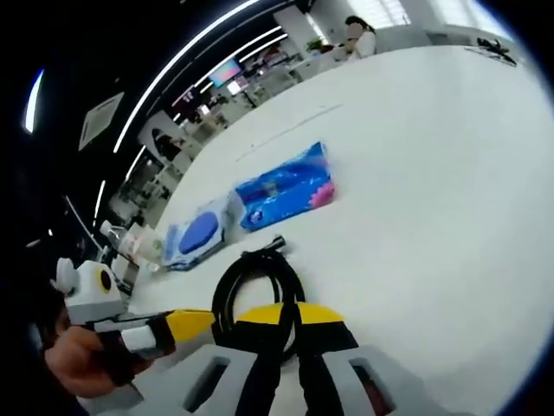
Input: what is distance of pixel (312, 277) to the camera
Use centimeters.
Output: 14.9 cm
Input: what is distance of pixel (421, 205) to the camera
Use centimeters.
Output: 12.6 cm
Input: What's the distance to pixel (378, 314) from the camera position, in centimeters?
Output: 10.1 cm
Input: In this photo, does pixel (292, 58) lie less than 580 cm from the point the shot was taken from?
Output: yes
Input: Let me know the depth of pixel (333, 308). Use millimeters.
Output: 122 mm
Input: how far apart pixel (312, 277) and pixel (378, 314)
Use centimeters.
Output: 6.5 cm
